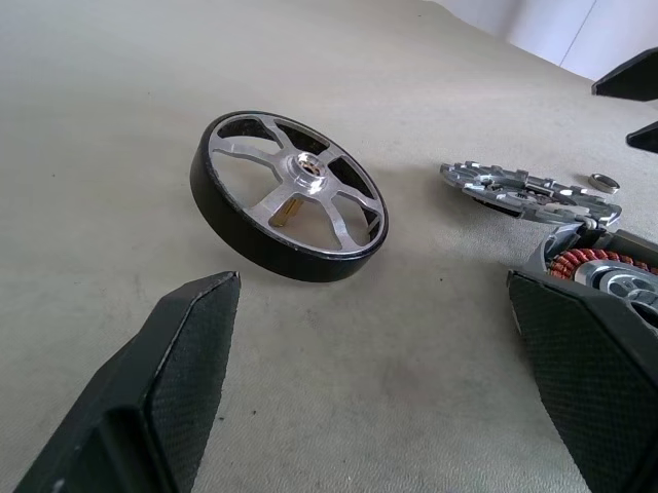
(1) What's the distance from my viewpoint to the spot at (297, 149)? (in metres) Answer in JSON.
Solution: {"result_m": 0.189}
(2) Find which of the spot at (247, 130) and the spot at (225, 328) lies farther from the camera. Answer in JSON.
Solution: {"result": "spot at (247, 130)"}
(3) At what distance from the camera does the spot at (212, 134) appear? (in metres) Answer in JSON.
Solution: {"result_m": 0.153}
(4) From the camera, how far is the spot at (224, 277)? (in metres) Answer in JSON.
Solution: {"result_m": 0.094}
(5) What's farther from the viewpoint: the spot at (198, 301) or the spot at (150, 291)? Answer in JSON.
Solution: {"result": "spot at (150, 291)"}
